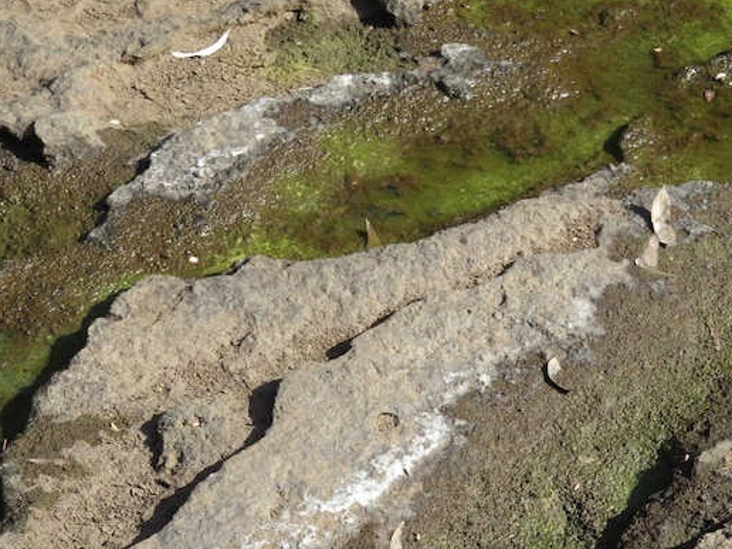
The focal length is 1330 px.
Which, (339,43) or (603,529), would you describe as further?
(339,43)

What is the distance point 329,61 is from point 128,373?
1408 millimetres

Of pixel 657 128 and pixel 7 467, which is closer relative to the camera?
pixel 7 467

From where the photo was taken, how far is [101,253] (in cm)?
360

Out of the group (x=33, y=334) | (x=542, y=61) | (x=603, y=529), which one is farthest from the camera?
(x=542, y=61)

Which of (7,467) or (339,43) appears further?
(339,43)

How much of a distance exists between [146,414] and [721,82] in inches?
79.2

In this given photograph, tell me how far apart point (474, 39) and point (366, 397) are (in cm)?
163

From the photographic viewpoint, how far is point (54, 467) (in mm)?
3028

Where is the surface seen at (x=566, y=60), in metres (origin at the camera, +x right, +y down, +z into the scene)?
(0.62, -0.67, 4.10)

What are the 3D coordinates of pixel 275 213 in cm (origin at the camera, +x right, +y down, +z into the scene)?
(-25, -17, 368)

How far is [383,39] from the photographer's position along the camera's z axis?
4.22 m

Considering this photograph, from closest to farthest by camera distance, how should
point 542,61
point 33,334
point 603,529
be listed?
point 603,529 < point 33,334 < point 542,61

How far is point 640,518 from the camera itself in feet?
9.17

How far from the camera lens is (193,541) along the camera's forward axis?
2.75m

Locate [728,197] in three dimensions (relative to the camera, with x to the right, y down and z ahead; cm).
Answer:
(95, -20, 346)

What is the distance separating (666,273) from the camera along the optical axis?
10.6ft

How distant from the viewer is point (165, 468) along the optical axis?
2958mm

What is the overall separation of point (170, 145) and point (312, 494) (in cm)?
132

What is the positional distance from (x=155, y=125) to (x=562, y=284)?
4.65ft

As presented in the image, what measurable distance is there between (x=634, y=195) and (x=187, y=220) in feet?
3.97

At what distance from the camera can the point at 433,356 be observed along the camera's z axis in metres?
3.06

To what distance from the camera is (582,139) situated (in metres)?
3.85
